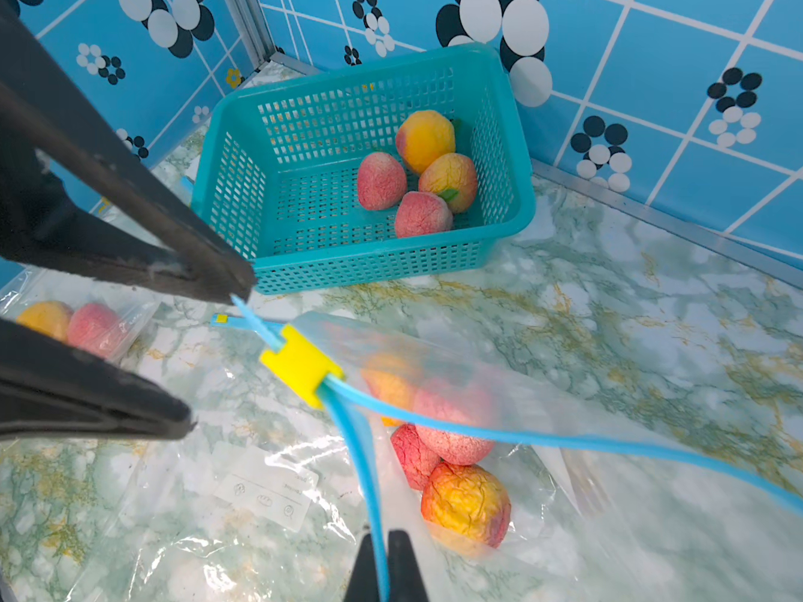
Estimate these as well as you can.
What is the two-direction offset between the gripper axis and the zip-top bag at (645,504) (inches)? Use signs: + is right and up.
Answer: +9.3, -7.7
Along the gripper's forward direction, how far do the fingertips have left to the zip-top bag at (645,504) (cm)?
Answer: 18.7
